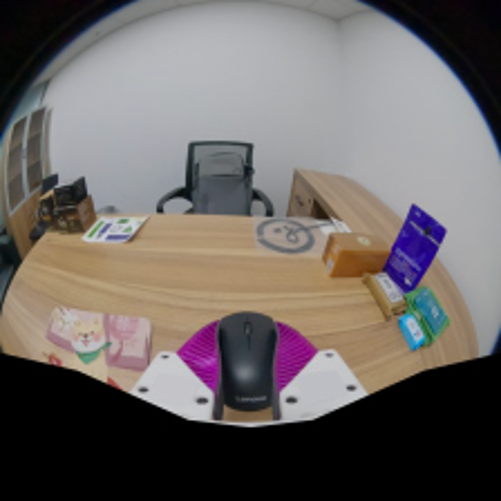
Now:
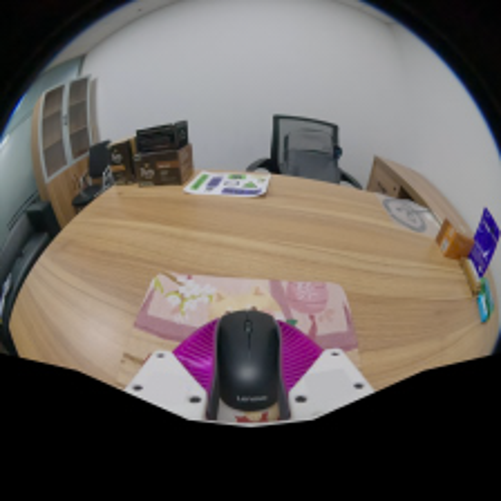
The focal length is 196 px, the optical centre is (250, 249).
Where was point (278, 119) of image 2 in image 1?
[193, 146]
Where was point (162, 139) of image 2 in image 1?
[67, 196]
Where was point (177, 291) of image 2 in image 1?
[62, 318]
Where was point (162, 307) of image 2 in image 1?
[56, 328]
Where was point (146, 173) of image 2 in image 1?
[62, 224]
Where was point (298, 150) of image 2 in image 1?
[208, 177]
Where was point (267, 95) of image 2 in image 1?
[190, 120]
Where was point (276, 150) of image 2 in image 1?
[190, 177]
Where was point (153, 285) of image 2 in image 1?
[53, 314]
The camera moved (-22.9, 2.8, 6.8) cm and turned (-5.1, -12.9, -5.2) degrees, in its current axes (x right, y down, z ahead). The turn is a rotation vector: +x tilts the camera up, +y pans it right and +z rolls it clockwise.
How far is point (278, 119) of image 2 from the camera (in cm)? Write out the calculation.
Match in image 1: (193, 146)
Lens distortion: too large to triangulate
Estimated depth ≈ 100.2 cm
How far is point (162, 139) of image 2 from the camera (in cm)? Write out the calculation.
Match in image 1: (67, 196)
Lens distortion: too large to triangulate
Estimated depth ≈ 39.0 cm
